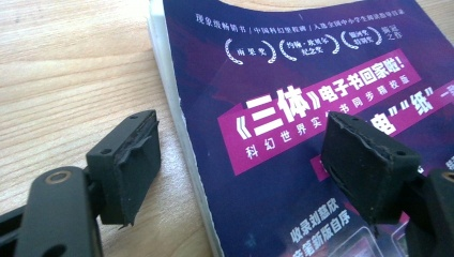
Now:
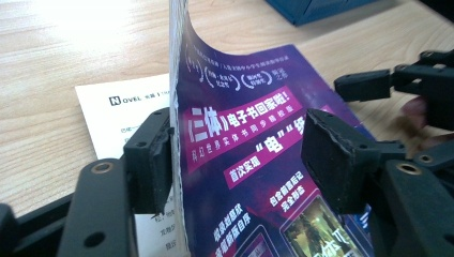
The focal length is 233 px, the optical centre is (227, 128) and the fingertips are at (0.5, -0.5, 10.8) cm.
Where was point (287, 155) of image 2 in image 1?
[402, 139]
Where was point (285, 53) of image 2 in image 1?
[399, 4]
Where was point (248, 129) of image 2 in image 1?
[350, 103]
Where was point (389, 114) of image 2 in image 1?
out of view
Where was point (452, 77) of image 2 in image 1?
out of view
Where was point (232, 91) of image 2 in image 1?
[328, 56]
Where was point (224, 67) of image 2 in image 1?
[315, 28]
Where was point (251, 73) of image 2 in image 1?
[354, 29]
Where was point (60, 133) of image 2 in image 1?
[128, 81]
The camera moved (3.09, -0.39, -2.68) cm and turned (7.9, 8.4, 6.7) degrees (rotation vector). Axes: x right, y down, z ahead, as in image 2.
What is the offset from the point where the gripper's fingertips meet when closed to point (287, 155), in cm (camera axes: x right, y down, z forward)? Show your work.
Same point in image 1: (402, 139)
Lens distortion: small
With the camera's turn undone = (402, 139) rotated by (-7.9, -8.4, -6.7) degrees = (357, 152)
Disparity in x = 357 - 287 = 70 px
Pixels from centre = 357 - 227 = 130 px
Depth = (focal length · move right - pixels from centre · move ahead) / disparity = (233 · 3.09 - 130 · (-2.68)) / 70 = (719.97 - (-348.4)) / 70 = 1068.37 / 70 = 15.3 cm
Right of the camera = (x - centre x) · depth / focal length = (287 - 227) · 15.3 / 233 = 3.9 cm
Down from the camera = (y - centre y) · depth / focal length = (155 - 128) · 15.3 / 233 = 1.8 cm
Offset = (right, down, depth) - fingertips = (3.9, 1.8, 15.3) - (0.5, -0.5, 10.8) = (3.4, 2.3, 4.5) cm
Between the fingers? no
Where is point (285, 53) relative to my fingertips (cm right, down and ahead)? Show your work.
Same point in image 1: (399, 4)
Lens distortion: small
With the camera's turn undone = (399, 4) rotated by (-7.9, -8.4, -6.7) degrees = (332, 36)
Disparity in x = 332 - 285 = 47 px
Pixels from centre = 332 - 227 = 105 px
Depth = (focal length · move right - pixels from centre · move ahead) / disparity = (233 · 3.09 - 105 · (-2.68)) / 47 = (719.97 - (-281.4)) / 47 = 1001.37 / 47 = 21.3 cm
Right of the camera = (x - centre x) · depth / focal length = (285 - 227) · 21.3 / 233 = 5.3 cm
Down from the camera = (y - centre y) · depth / focal length = (53 - 128) · 21.3 / 233 = -6.9 cm
Offset = (right, down, depth) - fingertips = (5.3, -6.9, 21.3) - (0.5, -0.5, 10.8) = (4.8, -6.4, 10.5) cm
Between the fingers? no
